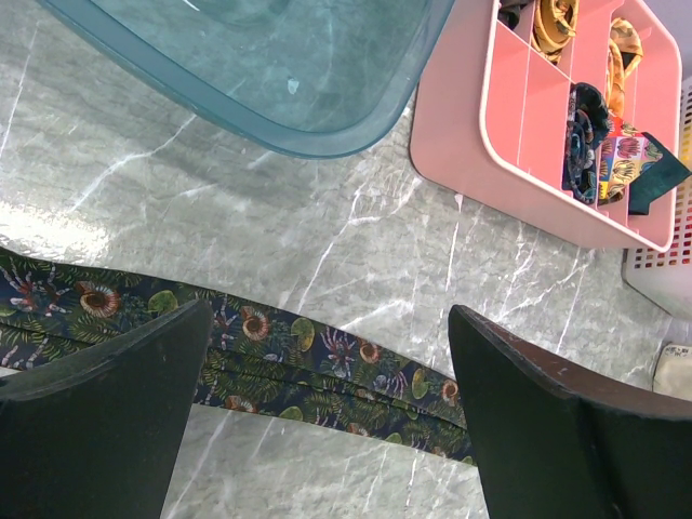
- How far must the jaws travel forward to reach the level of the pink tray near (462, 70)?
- Approximately 21.4 centimeters
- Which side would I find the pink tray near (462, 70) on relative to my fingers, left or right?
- Right
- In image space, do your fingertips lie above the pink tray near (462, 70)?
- No
